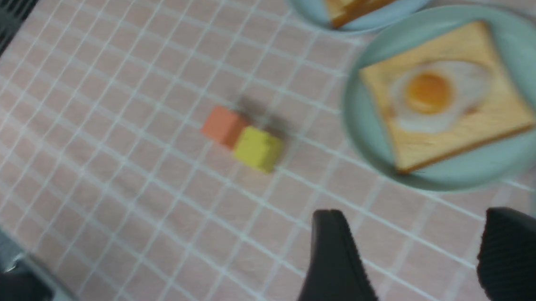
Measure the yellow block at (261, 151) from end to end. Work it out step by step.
True size ≈ 4.6 cm
Endpoints: (238, 139), (277, 159)
Size in pixels = √((277 - 238)² + (159 - 139)²) = 44 px
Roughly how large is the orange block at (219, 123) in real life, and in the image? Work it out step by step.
True size ≈ 4.1 cm
Endpoints: (208, 117), (239, 135)
Size in pixels = √((239 - 208)² + (135 - 117)²) = 36 px
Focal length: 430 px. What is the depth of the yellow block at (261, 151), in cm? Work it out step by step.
Depth = focal length × true size / size in pixels = 430 × 4.6 / 44 = 45.0 cm
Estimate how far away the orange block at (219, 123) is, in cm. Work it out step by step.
Depth = focal length × true size / size in pixels = 430 × 4.1 / 36 = 49.0 cm
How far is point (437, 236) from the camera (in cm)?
37.9
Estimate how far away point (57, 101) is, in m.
0.633
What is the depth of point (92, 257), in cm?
51.9
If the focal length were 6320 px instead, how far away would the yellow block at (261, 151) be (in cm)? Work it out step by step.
Depth = focal length × true size / size in pixels = 6320 × 4.6 / 44 = 660.7 cm
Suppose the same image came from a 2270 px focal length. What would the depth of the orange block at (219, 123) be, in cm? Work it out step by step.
Depth = focal length × true size / size in pixels = 2270 × 4.1 / 36 = 258.5 cm
